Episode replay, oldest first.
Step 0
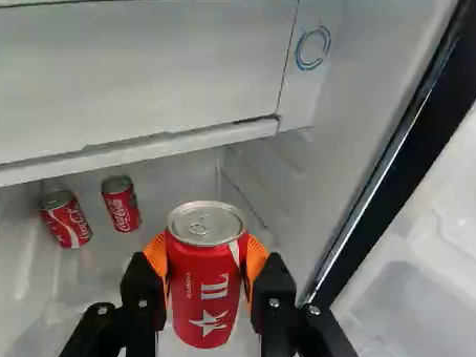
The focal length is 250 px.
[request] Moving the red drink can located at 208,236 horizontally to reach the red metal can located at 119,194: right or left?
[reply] left
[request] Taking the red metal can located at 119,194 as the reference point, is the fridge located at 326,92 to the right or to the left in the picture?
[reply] right
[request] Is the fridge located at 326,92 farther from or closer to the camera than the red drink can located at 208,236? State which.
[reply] farther
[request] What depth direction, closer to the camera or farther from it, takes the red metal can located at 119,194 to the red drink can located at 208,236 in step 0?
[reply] closer
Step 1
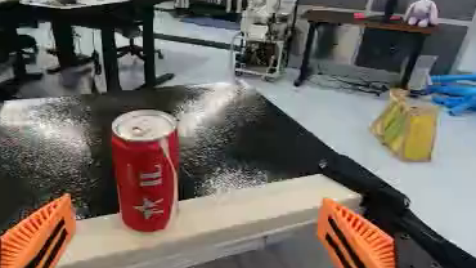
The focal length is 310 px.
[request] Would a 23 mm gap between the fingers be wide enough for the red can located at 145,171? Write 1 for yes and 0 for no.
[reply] 0
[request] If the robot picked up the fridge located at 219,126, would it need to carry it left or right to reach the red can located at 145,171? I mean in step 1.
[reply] left
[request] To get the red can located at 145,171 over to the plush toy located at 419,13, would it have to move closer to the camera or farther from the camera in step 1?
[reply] farther
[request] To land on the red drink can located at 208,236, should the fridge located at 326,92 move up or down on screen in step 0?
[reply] down
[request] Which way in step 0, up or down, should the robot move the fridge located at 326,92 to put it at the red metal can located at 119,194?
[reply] down
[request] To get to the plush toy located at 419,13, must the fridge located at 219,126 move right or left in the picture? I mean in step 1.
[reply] right
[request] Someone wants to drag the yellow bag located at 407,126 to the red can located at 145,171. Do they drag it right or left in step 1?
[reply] left
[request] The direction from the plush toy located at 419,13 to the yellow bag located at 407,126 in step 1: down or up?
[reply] down
